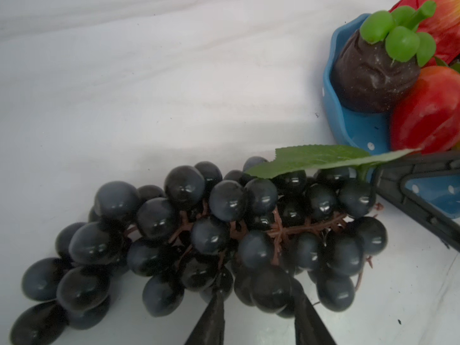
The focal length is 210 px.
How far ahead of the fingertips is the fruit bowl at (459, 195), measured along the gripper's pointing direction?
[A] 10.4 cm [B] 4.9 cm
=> [A]
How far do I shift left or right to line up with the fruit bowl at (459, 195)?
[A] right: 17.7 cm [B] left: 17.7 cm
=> [A]
